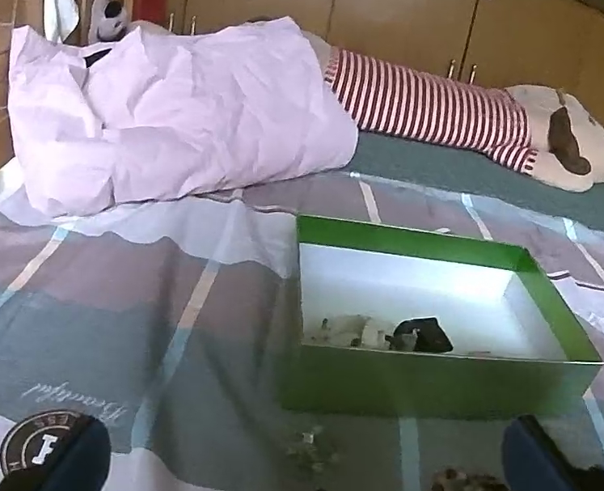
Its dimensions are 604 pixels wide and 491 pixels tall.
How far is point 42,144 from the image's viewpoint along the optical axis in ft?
1.761

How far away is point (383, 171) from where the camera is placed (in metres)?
0.894

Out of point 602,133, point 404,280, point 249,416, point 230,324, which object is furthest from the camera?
point 602,133

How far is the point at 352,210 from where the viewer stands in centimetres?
71.8

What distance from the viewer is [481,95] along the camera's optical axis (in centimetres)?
111.7

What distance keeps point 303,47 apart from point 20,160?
51.2 centimetres

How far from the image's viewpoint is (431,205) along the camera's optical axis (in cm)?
78.8

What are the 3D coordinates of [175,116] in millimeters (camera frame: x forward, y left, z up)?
(644, 171, 177)

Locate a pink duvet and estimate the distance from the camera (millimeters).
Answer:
(173,122), 642 millimeters

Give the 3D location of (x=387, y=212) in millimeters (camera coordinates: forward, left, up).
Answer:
(732, -127, 50)

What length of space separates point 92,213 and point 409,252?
381 mm

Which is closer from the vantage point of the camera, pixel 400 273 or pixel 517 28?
pixel 400 273

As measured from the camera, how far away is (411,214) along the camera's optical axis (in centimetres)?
74.5

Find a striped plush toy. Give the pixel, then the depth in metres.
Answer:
[466, 113], 1.087 metres

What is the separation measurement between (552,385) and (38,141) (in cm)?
61.2

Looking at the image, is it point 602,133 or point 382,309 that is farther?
point 602,133

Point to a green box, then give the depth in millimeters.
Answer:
[432,384], 367 millimeters

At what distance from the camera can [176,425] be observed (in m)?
0.339

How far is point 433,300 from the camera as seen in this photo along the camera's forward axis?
1.775ft

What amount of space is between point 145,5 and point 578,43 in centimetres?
119.0
